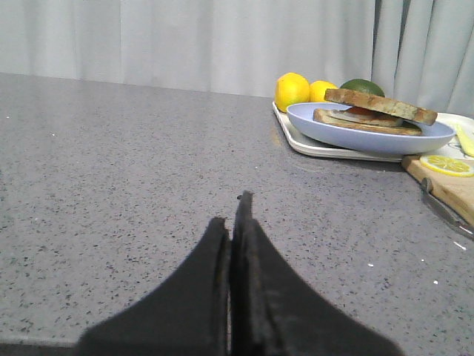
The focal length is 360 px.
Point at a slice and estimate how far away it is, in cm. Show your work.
Location: (371, 101)
Opposite edges: (325, 91), (436, 118)
Size in pixels = √((436 − 325)² + (118 − 91)²) = 114 px
Actual size ≈ 14.7 cm
Distance from the camera = focal length × actual size ÷ size in pixels = 360 × 14.7 ÷ 114 = 46.4 cm
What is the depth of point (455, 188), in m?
0.366
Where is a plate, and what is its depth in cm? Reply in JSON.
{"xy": [369, 141], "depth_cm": 43.0}
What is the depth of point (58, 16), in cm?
71.3
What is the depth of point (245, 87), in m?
0.782
